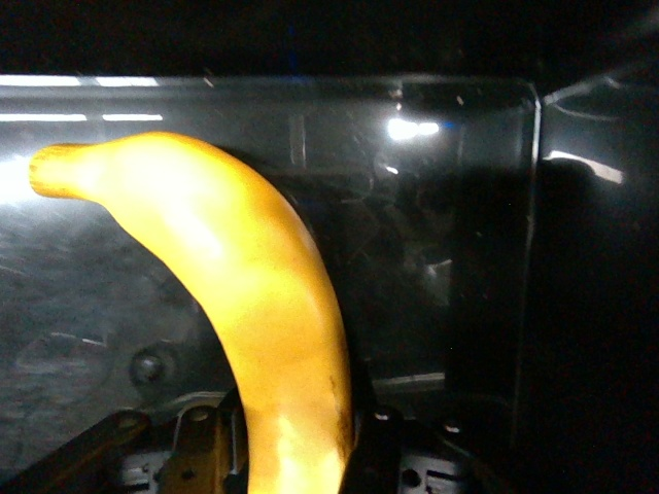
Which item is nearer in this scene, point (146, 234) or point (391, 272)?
point (146, 234)

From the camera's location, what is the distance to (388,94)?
0.143m

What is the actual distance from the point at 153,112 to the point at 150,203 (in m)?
0.055

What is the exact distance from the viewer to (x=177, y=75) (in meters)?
0.139

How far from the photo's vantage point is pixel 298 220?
11.2cm

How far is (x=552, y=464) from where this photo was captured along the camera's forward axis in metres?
0.153

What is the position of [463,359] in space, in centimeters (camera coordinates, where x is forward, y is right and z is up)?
(16.2, 5.3, -4.4)

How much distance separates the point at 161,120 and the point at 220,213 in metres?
0.064

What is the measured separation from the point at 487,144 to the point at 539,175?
22 mm

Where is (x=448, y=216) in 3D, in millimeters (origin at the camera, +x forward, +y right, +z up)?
(151, 44, 13)

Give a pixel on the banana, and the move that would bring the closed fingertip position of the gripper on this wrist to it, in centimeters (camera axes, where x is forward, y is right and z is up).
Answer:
(257, 300), offset (-6.4, -0.8, 5.0)

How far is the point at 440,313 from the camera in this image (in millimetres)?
158

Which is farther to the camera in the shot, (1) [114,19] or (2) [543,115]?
(2) [543,115]

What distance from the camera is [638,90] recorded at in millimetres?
113

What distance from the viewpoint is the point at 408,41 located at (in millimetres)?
122

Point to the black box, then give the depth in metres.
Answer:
(494, 206), 0.151 metres

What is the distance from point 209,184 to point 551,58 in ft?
0.385

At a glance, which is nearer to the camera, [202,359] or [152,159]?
[152,159]

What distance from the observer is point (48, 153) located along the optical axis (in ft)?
0.400
